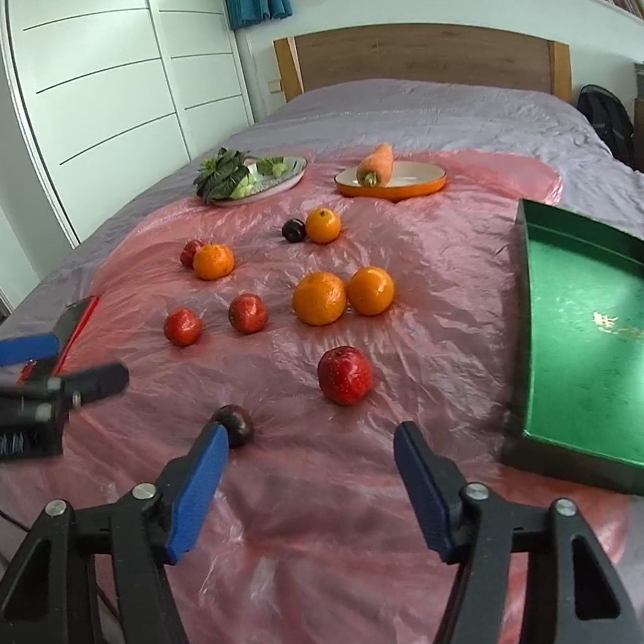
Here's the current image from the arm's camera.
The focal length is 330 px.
### Assuming the red apple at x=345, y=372 and the carrot were identical in real size, which would cover more pixels, the carrot or the red apple?
1) the red apple
2) the carrot
1)

### A time-of-flight sensor at the camera times light round trips. Which gives the longer round trip: the red apple or the carrot?
1) the carrot
2) the red apple
1)

